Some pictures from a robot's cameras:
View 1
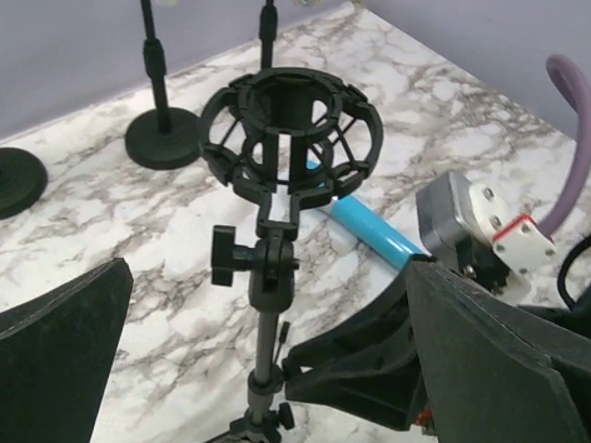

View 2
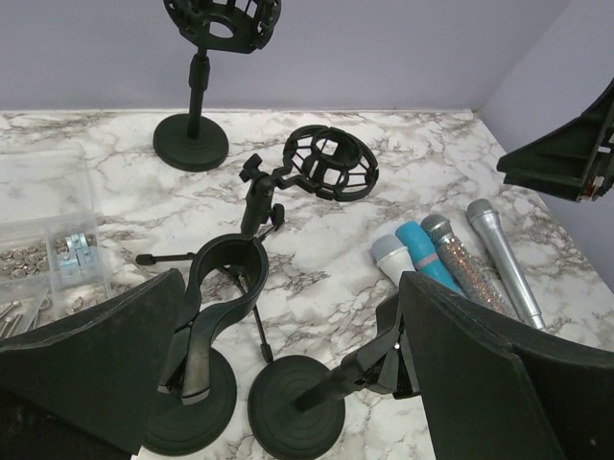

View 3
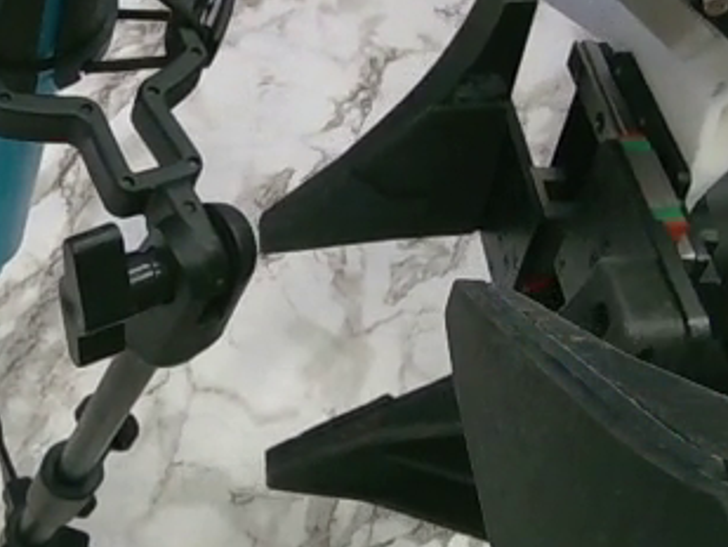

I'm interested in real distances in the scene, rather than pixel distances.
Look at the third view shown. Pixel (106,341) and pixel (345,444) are 102 millimetres apart.
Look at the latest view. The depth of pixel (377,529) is 486 millimetres.
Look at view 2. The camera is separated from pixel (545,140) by 371 millimetres.
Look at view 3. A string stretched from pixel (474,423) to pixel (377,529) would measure 363 millimetres.
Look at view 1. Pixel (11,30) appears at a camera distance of 564 millimetres.
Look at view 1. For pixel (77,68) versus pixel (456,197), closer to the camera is pixel (456,197).
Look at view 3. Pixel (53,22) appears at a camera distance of 174 millimetres.
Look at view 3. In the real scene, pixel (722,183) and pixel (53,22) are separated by 176 millimetres, point to point.
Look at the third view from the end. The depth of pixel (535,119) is 754 millimetres.
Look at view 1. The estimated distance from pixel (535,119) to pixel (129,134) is 601 millimetres.
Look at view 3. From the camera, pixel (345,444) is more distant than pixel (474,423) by 114 millimetres.
